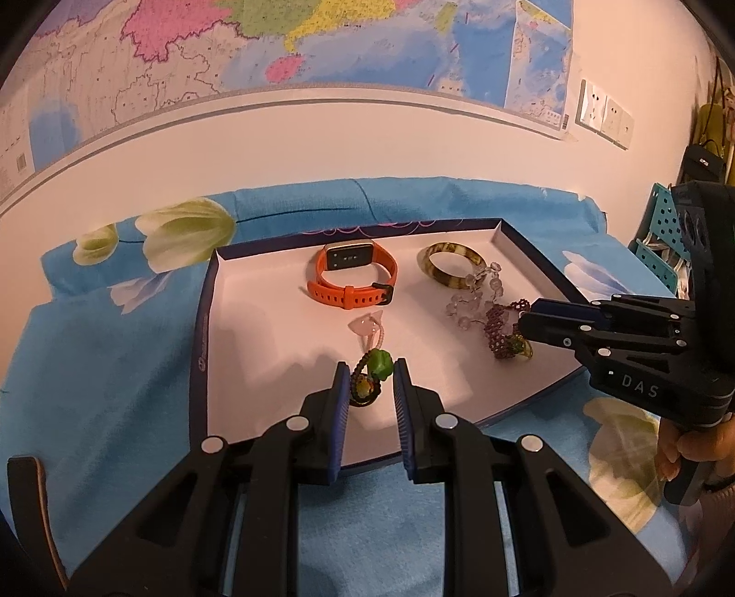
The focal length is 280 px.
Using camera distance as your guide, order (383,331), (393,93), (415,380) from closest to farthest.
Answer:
(415,380)
(383,331)
(393,93)

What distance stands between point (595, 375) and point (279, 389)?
0.569 feet

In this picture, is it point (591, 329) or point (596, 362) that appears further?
point (591, 329)

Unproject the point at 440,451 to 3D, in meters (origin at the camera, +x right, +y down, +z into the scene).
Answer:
(0.019, 0.043, 0.068)

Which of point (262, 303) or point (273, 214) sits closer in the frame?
point (262, 303)

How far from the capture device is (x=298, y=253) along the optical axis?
0.238m

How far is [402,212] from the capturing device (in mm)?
319

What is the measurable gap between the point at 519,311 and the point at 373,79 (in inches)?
10.70

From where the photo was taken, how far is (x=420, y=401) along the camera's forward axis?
8.8 centimetres

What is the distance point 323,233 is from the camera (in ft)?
0.781

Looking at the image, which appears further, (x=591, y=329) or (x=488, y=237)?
(x=488, y=237)

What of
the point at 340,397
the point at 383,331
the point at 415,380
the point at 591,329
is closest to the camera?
the point at 340,397

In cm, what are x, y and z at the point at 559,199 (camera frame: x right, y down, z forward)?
(33.6, -17.2, 39.5)

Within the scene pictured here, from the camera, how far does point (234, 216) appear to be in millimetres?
270

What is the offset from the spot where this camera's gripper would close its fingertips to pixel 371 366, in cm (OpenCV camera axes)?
(0.1, -0.4, -0.8)

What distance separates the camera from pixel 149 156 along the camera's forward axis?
0.680 ft

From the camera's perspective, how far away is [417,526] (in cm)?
10.6

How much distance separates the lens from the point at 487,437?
0.219 ft

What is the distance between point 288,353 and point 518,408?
14.8cm

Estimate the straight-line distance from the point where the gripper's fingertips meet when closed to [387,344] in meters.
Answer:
0.061

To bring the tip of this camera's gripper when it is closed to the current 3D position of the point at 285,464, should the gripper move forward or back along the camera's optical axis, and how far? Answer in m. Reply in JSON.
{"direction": "back", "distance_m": 0.073}

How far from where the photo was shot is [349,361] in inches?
7.01

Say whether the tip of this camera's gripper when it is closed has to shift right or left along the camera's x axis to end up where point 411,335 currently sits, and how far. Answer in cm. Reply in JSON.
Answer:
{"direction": "right", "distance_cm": 3.0}

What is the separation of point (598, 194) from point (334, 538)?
2.357 ft

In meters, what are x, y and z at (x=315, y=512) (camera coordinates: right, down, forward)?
(-0.027, 0.108, 0.109)

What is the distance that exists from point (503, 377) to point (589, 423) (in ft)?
0.272

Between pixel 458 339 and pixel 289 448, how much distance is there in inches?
6.26
